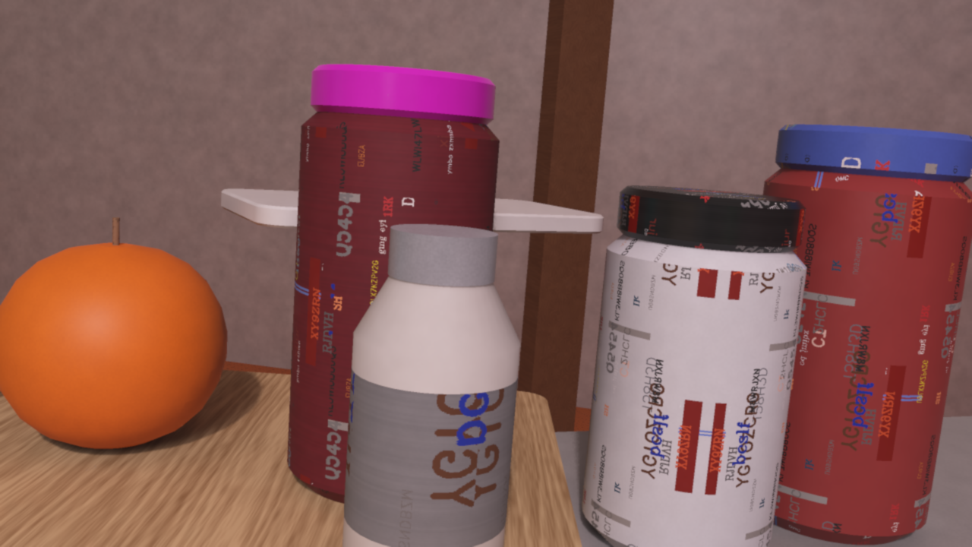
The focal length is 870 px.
The depth of the jar near (871, 324) is 276 millimetres.
The image puts the bottle near (432, 397) at a depth of 226 millimetres.
The z-distance from the camera to point (505, 122) is 2775 millimetres.
From the viewpoint of this photo, point (181, 207) is 3037 millimetres away.
Point (757, 231) has a depth from the camera of 248 millimetres.
Measured from the camera, point (714, 198) is 247 millimetres away.
The distance between the lens and point (94, 89) is 3042 millimetres.
